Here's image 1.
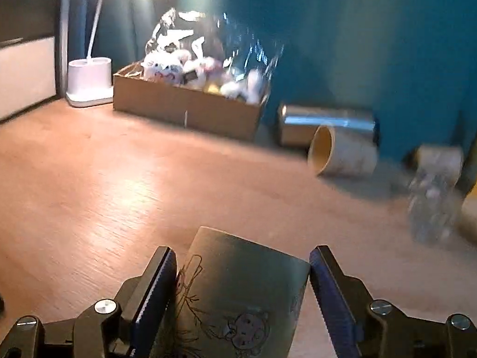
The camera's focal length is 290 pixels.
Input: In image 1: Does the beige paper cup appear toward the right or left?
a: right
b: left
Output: a
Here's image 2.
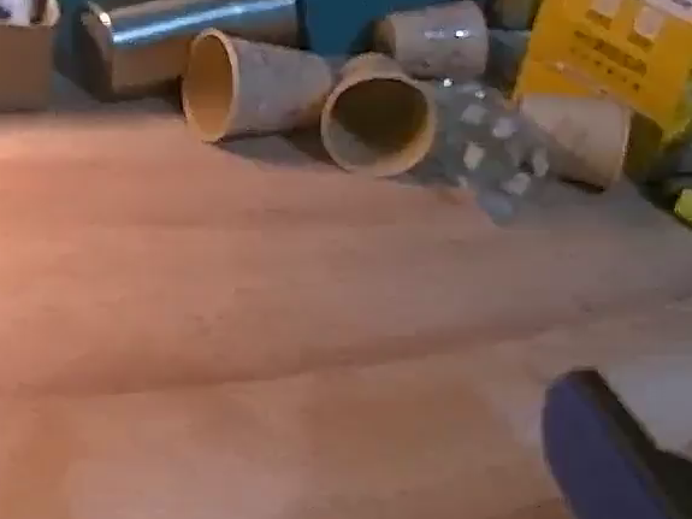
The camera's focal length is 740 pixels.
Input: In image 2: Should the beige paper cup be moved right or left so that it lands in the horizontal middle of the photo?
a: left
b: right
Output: b
